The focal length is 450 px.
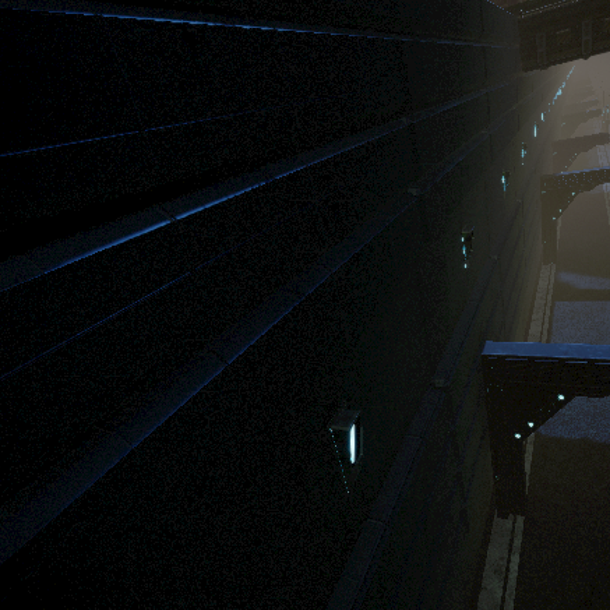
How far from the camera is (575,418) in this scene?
45.1 ft

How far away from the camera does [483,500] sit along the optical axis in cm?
1093

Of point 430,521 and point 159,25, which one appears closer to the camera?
point 159,25

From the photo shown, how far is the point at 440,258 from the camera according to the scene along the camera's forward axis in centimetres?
766

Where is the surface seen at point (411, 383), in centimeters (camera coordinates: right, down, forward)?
(154, 113, 632)

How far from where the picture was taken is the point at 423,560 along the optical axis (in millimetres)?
6082

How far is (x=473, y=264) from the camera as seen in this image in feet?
32.9

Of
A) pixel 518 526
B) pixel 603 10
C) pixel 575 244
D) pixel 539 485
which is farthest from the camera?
pixel 575 244

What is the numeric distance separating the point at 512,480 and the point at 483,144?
8115 millimetres

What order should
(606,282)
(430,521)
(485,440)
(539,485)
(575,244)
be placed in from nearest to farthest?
(430,521), (485,440), (539,485), (606,282), (575,244)

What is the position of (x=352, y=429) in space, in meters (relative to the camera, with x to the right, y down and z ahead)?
(0.48, 1.23, 4.33)

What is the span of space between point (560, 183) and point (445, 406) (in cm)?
2082

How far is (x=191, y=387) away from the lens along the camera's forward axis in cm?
257

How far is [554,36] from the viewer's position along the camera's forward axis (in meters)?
14.8

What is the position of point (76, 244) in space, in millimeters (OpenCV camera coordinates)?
(-1014, -263, 2045)

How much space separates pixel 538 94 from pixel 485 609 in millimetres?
22854

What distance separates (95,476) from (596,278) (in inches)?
1003

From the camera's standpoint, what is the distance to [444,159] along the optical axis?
7.35 metres

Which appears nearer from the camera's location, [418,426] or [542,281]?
[418,426]

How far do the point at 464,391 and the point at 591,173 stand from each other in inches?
768

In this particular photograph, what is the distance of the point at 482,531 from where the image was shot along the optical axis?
424 inches

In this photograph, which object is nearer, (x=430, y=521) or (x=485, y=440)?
(x=430, y=521)

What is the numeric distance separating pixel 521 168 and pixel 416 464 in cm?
1601
